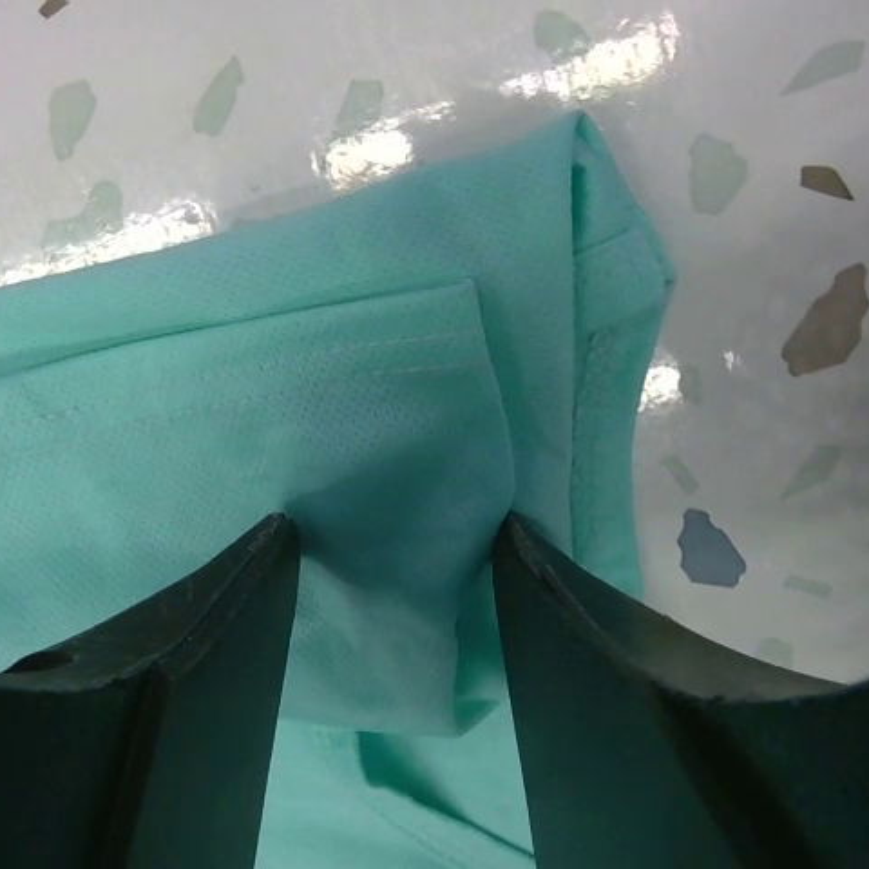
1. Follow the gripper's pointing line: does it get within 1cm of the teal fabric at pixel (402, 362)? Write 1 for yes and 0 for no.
0
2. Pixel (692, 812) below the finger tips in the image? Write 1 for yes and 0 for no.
1
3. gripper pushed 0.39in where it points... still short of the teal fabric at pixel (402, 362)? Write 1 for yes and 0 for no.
1
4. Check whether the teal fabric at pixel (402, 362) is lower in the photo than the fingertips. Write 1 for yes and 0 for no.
0
